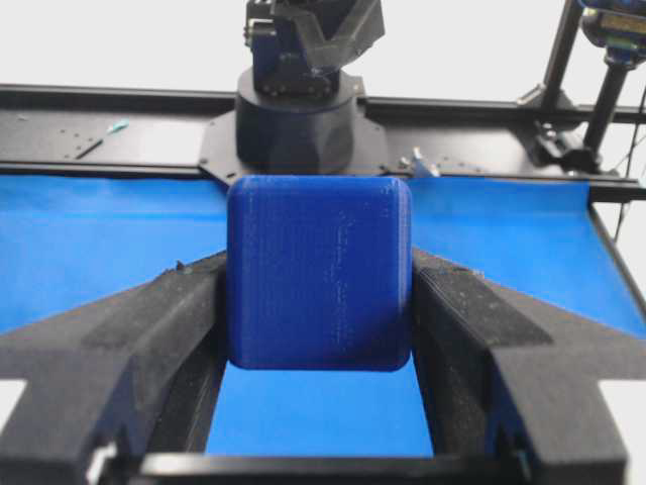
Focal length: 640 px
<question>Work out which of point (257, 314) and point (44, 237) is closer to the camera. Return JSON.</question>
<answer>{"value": "point (257, 314)"}</answer>
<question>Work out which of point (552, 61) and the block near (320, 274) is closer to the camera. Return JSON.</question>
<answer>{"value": "block near (320, 274)"}</answer>
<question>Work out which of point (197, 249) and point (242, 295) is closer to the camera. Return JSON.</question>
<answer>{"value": "point (242, 295)"}</answer>
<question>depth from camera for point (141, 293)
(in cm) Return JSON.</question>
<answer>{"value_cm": 12.1}</answer>
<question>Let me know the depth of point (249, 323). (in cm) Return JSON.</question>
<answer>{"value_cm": 13.5}</answer>
